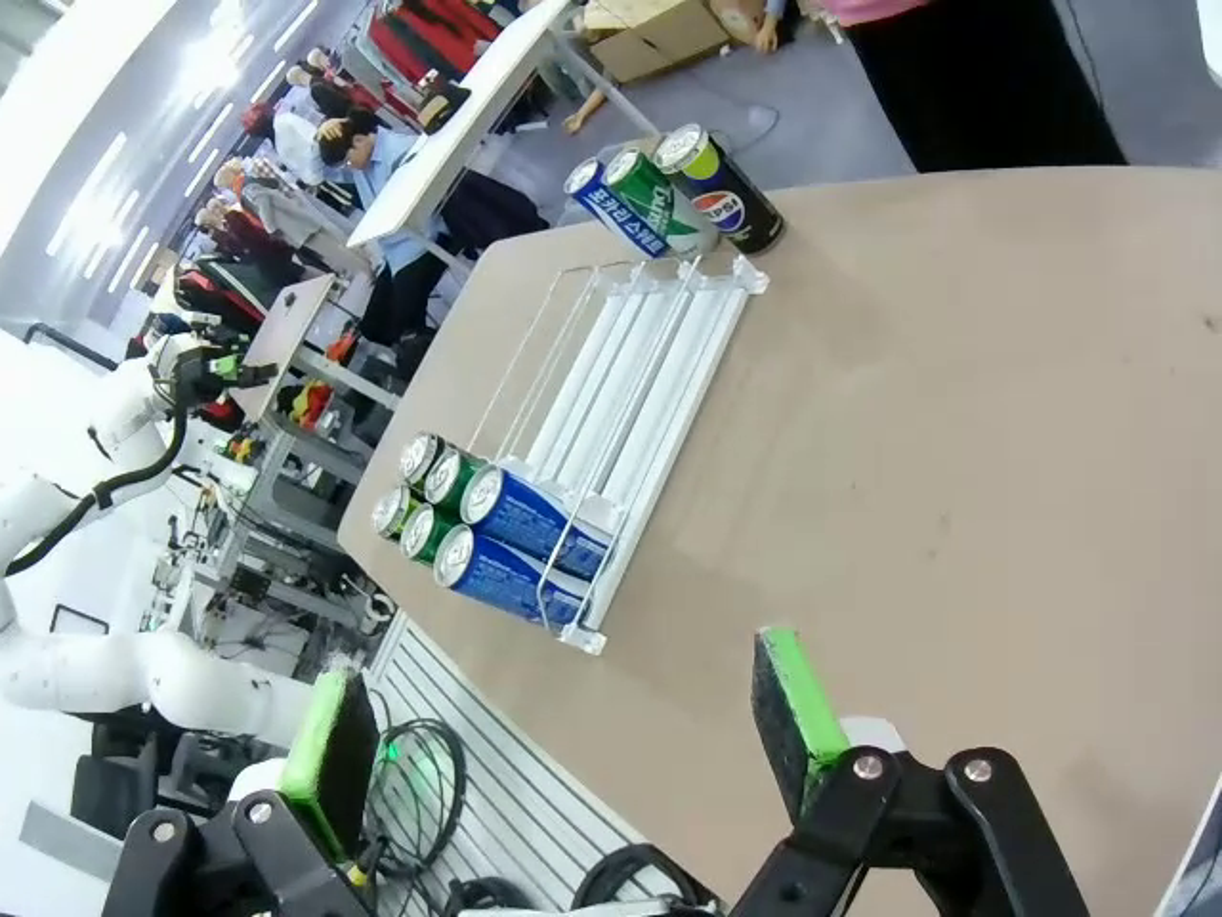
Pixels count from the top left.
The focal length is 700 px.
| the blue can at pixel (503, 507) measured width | 2.0 inches |
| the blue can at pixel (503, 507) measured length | 5.2 inches |
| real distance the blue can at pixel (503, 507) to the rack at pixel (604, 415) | 8.4 inches |
